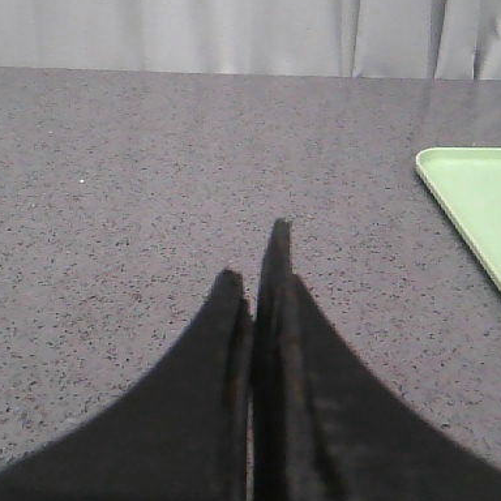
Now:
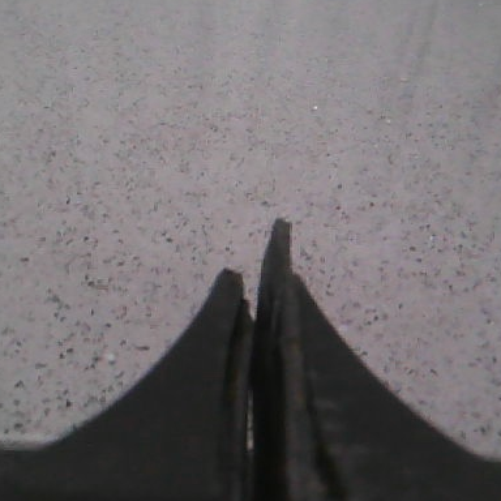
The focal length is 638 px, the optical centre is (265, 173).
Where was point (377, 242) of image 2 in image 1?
hidden
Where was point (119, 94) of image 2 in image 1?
[50, 260]
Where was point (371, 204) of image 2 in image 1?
hidden
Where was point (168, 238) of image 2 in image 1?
hidden
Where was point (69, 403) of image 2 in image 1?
out of view
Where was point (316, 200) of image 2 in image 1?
hidden
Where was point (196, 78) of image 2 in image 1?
[122, 232]
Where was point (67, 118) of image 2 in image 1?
[2, 297]
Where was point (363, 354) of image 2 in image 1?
out of view
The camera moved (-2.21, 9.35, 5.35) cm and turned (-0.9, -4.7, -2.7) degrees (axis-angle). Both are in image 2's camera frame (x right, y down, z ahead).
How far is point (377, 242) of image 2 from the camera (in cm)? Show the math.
Same point in image 1: hidden, so can't triangulate
Estimated depth ≈ 26.7 cm
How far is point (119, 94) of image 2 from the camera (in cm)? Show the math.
Same point in image 1: (50, 260)
Lens distortion: small
Without the rotation = (50, 260) rotated by (0.9, 4.7, 2.7) degrees = (104, 239)
Parallax in y = 239 - 94 = 145 px
Pixels from centre = 239 - 173 = 66 px
Depth = (focal length × move down - pixels from centre × move ahead) / parallax = (638 × 9.35 - 66 × 5.35) / 145 = (5965.3 - 353.1) / 145 = 5612.2 / 145 = 38.7 cm
